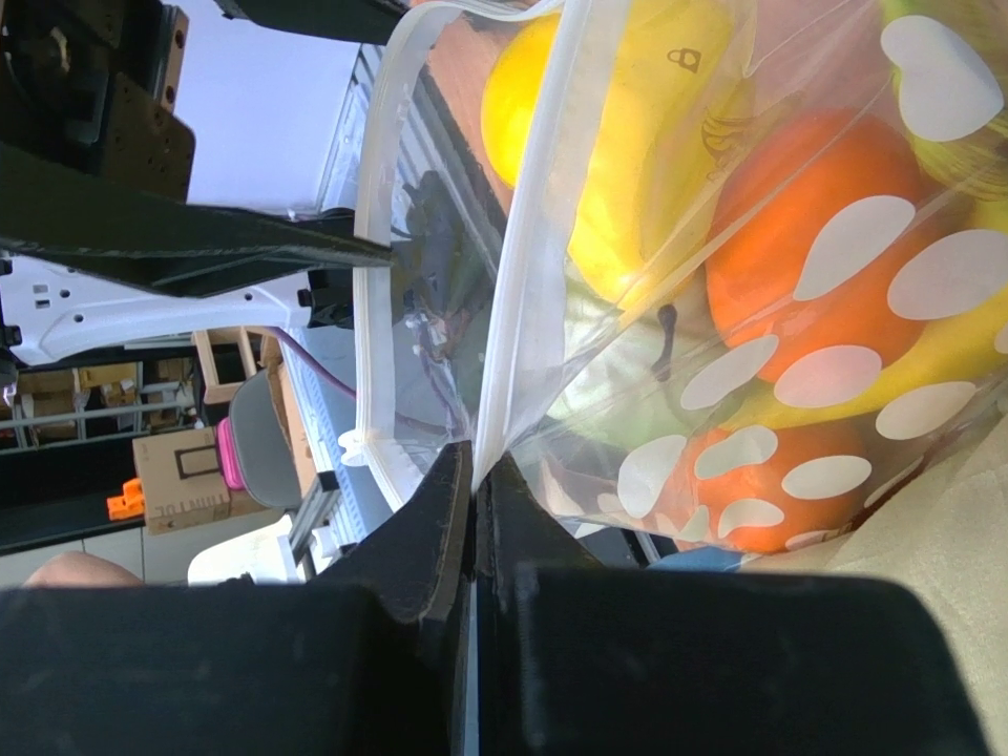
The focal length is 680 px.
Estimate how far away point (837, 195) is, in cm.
16.6
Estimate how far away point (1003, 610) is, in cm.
16.3
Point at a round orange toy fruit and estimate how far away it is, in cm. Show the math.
Location: (834, 164)
Edge pixels: (707, 259), (932, 226)
Span in pixels = sqrt((932 - 707)^2 + (259 - 226)^2) = 227 px
Physical span: about 5.5 cm
Distance = focal length * physical span / span in pixels = 680 * 5.5 / 227 = 16.5 cm
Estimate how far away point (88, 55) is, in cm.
19.5
